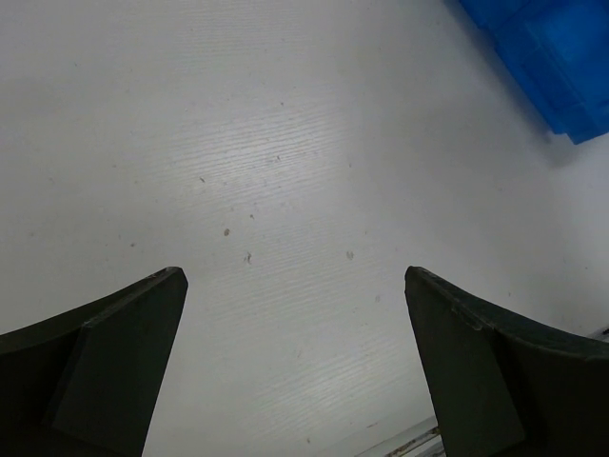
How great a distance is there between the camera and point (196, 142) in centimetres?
30.1

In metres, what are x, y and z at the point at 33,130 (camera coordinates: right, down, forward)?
(-0.199, -0.075, 0.267)

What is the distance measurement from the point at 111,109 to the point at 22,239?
114 mm

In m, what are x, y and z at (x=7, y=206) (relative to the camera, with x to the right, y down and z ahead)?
(-0.208, -0.019, 0.256)

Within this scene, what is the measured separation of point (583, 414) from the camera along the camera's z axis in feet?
0.186

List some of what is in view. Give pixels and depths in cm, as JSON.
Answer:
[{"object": "blue bin", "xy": [542, 57], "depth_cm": 36.9}]

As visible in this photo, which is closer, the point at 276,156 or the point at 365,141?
the point at 276,156

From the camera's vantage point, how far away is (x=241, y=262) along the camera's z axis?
29.8cm

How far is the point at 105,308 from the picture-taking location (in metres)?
0.098

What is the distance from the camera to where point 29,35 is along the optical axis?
0.275 metres

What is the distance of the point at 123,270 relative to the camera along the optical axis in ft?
0.891

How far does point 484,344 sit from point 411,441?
0.939 ft

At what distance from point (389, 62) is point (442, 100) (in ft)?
0.221

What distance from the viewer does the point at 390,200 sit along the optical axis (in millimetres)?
348

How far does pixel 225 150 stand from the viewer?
308 millimetres

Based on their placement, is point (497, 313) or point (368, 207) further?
point (368, 207)

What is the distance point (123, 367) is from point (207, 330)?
0.187 m

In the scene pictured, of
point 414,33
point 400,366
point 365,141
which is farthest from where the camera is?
point 414,33
